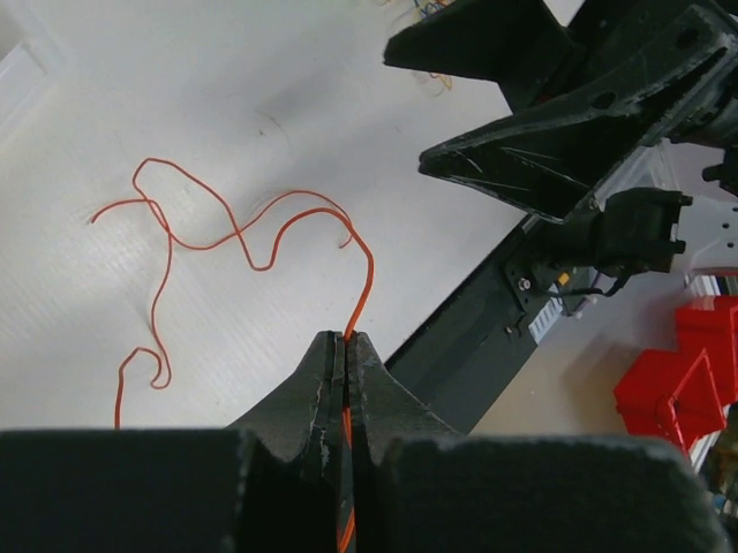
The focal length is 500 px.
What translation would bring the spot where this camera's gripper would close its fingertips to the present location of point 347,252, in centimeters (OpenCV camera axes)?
(-1.3, -4.1, 29.8)

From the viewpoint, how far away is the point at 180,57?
1.184 feet

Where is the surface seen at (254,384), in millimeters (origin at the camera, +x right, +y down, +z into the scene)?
(-94, 87, 396)

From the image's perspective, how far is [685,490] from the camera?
3.0 cm

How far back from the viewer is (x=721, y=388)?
74.9 centimetres

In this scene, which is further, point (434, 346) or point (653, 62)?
point (434, 346)

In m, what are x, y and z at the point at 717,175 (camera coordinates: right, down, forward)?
(0.214, -0.062, 0.308)

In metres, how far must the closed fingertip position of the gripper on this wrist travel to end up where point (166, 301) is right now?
0.25

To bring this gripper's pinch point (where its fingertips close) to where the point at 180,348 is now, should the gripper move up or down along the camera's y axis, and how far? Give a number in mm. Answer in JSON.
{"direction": "down", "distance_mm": 35}

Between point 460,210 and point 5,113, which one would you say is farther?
point 460,210

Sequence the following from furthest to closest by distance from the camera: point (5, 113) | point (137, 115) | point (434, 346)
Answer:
point (434, 346) → point (137, 115) → point (5, 113)

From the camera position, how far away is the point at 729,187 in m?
0.30

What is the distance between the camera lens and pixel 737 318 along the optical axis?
2.557ft

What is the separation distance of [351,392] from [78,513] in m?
0.07

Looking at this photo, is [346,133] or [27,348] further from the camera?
[346,133]

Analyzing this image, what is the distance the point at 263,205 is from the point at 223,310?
3.56 inches

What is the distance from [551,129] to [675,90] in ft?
0.15

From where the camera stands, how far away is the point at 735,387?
73.4 centimetres

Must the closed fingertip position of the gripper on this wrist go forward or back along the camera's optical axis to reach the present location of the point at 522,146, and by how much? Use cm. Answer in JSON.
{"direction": "forward", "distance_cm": 7.4}

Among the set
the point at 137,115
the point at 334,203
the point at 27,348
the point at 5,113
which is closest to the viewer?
the point at 5,113

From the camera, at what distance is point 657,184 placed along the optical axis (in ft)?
2.49

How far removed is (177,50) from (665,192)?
45.6 centimetres

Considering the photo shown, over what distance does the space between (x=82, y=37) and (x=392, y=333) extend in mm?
342

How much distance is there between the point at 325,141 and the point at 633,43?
0.862 feet

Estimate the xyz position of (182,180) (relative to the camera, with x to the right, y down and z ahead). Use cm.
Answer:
(-14.0, -7.2, 36.3)

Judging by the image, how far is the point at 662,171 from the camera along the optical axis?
2.535 ft

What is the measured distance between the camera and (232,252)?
0.39 meters
